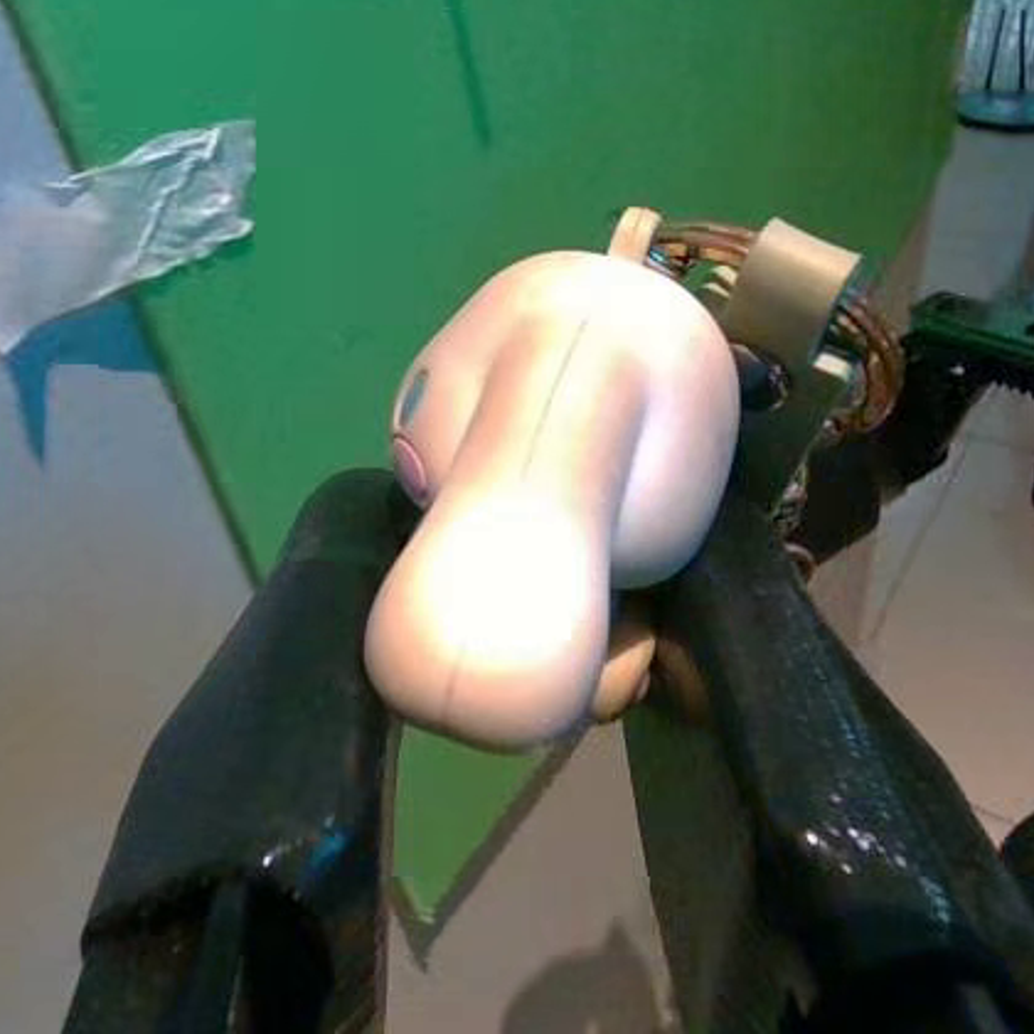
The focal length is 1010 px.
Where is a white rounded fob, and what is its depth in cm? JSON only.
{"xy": [550, 486], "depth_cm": 6.8}
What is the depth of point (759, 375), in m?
0.09
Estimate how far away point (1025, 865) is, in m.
0.12
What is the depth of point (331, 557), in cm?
8.1
